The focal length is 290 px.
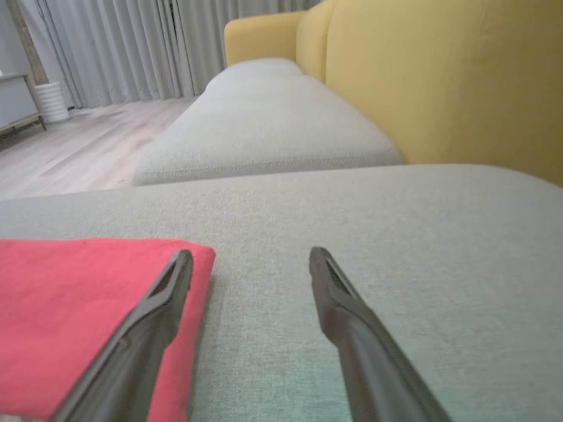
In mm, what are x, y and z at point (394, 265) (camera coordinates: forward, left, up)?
(224, -84, -41)

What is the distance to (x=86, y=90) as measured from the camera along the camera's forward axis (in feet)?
10.661

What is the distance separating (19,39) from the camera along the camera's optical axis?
8.075 feet

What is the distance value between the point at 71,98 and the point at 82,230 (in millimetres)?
4035

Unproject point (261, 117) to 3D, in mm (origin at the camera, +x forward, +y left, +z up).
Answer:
(694, 48, 218)

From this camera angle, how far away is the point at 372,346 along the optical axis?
6.9cm

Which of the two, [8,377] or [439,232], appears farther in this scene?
[439,232]

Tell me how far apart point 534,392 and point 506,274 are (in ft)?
0.303

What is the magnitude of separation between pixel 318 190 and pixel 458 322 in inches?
7.66

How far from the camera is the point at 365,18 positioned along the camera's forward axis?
2.922 feet

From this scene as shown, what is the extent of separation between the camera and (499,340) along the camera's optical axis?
171 millimetres

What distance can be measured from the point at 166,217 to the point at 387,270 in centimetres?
21.4

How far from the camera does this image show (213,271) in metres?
0.215

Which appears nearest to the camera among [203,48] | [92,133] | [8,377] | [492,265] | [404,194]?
[8,377]

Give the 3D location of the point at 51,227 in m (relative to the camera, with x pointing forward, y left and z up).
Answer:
(0.285, 0.251, -0.016)

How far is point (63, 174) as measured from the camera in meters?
1.477

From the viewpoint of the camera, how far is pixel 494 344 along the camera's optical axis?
16.8cm

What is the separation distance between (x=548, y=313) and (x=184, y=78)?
12.304 ft

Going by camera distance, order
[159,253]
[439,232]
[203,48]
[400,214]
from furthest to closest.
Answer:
[203,48]
[400,214]
[439,232]
[159,253]

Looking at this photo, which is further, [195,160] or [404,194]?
[195,160]

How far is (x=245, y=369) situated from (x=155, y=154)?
1.782ft

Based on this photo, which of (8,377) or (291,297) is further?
(291,297)

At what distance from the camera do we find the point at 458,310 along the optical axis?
0.189 m
